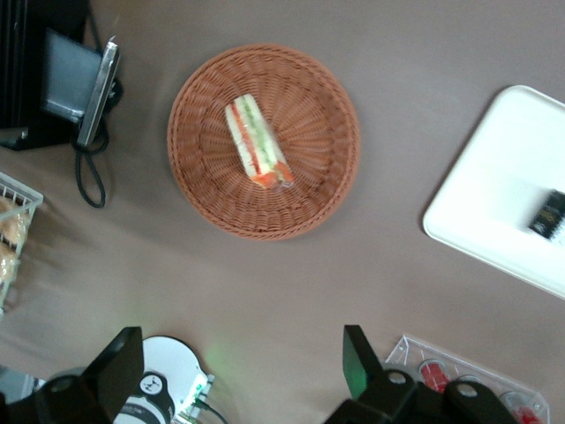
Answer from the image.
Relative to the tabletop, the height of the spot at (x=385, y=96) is 0.00 meters.
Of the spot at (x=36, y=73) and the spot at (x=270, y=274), the spot at (x=36, y=73) is higher.
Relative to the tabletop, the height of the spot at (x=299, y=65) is 0.05 meters.
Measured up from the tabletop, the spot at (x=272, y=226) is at 0.04 meters.
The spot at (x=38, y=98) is 0.08 meters above the tabletop.
